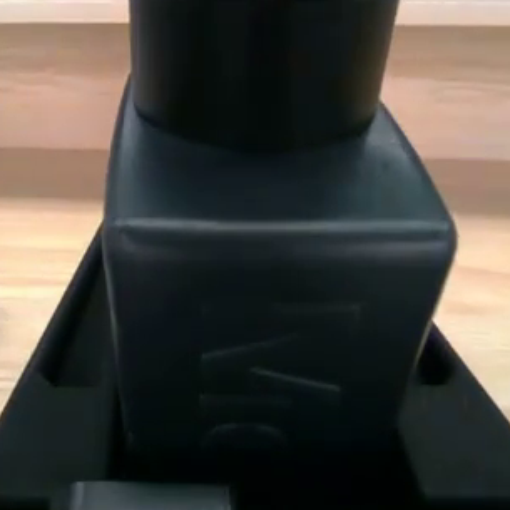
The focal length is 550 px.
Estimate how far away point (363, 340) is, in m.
0.06
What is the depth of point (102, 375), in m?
0.08
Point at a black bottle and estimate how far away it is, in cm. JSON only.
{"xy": [278, 228], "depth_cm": 5.6}
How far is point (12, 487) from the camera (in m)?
0.07
